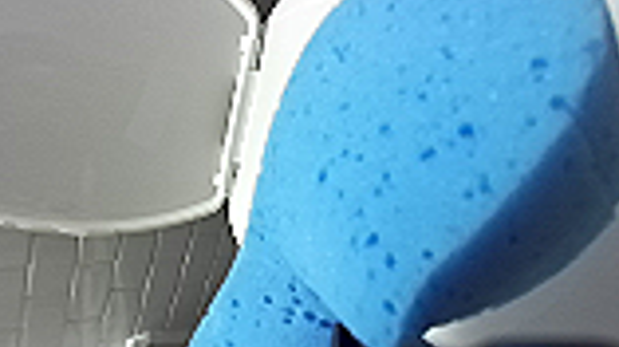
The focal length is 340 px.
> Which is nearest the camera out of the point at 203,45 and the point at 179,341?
The point at 203,45
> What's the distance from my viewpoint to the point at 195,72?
45.4 centimeters
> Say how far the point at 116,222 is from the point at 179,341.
65.5 centimeters
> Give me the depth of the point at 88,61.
40.7 centimeters
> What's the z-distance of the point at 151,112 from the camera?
44.5 centimeters
